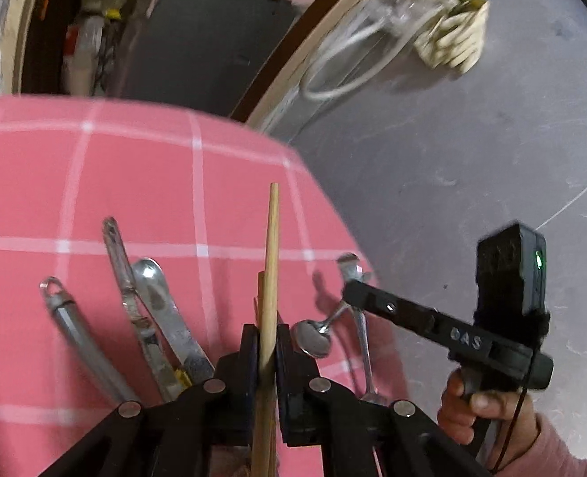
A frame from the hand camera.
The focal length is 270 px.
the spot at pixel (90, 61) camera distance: 870 mm.
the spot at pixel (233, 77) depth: 950 mm.
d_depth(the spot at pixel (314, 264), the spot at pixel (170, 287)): 83 mm.
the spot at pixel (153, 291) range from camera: 147 mm.
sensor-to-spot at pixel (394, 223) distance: 608 mm.
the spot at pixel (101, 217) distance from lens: 152 mm.
